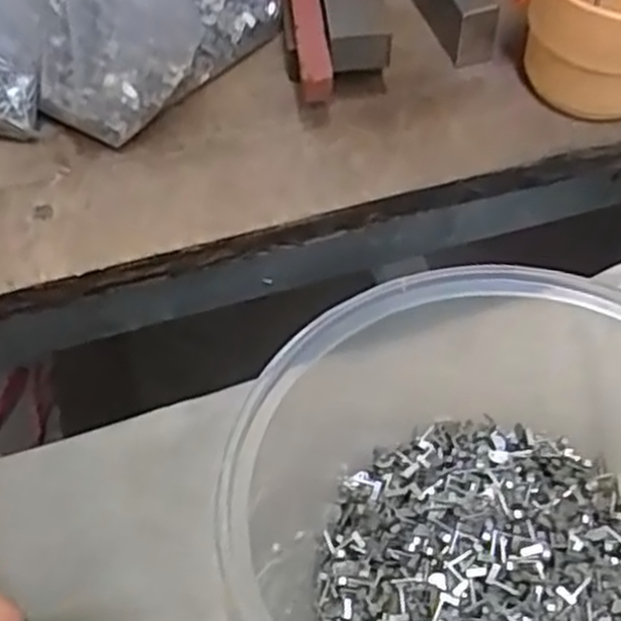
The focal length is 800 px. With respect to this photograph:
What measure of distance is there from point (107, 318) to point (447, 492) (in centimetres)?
17.0

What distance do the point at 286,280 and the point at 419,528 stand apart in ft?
0.51

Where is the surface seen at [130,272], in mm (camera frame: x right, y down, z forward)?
(-66, -13, 302)

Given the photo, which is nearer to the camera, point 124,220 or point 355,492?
point 355,492

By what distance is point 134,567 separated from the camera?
251mm

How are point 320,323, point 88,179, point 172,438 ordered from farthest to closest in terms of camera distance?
point 88,179 > point 172,438 > point 320,323

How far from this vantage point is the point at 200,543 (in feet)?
0.83

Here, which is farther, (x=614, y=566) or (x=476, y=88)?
(x=476, y=88)

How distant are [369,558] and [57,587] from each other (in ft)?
0.33

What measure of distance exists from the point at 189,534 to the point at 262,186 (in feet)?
0.46

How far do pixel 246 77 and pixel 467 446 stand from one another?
0.630ft

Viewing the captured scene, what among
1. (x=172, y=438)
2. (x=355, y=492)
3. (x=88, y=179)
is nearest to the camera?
(x=355, y=492)

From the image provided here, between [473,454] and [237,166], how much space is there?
0.499ft

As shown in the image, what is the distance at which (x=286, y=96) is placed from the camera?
0.35 m

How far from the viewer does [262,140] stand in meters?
0.34

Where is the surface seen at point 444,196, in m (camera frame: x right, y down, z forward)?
(0.053, -0.044, 0.322)

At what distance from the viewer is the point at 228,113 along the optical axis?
1.135 feet

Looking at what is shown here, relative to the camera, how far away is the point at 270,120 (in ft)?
1.12

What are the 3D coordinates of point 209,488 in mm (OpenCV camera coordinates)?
(-34, 60, 266)

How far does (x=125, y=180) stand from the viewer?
1.073ft

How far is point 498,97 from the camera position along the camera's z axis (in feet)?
1.14

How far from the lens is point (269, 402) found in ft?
0.69

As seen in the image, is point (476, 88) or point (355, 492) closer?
point (355, 492)
